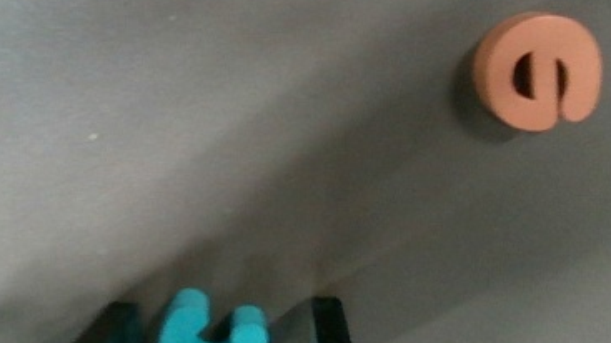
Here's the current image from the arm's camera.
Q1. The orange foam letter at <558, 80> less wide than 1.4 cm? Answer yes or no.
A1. No

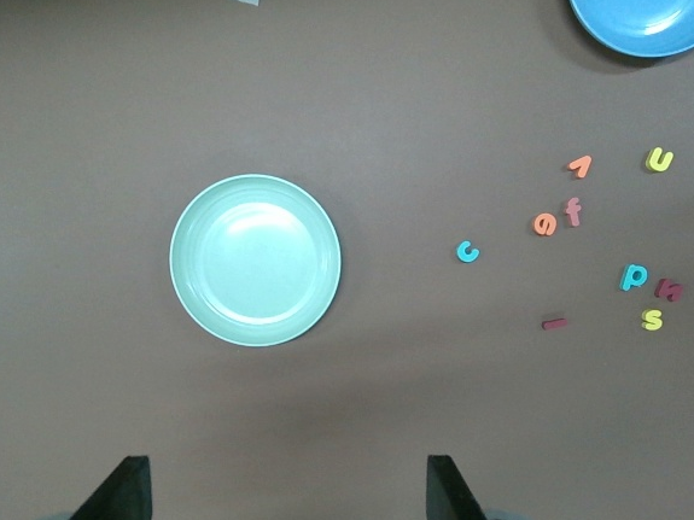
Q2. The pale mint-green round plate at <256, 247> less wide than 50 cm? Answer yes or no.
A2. Yes

